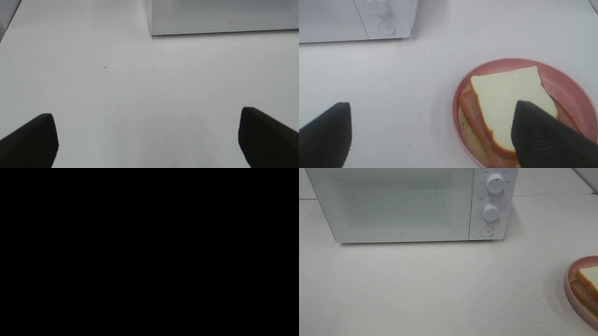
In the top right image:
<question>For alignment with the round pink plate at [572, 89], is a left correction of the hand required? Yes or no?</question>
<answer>No</answer>
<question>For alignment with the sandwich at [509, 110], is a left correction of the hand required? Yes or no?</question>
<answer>No</answer>
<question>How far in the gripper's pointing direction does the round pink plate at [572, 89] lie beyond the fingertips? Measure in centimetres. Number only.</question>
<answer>26.1</answer>
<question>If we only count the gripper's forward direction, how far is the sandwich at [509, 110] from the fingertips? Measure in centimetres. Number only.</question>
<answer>22.1</answer>
